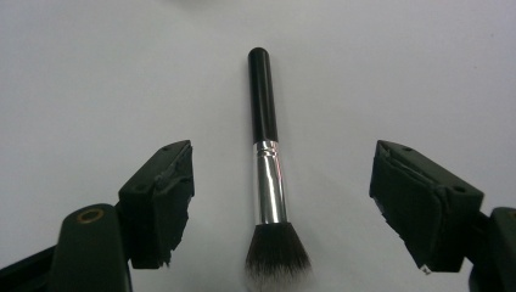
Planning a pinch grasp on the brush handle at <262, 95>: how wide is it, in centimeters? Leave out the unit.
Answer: 1.5
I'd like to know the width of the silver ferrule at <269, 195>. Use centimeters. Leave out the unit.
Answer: 1.6
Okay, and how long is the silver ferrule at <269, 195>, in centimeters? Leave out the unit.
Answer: 5.0
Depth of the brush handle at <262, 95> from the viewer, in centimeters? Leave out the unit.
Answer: 18.2
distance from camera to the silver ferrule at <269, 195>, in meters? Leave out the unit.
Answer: 0.155
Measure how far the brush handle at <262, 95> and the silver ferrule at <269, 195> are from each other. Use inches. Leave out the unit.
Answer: 2.7
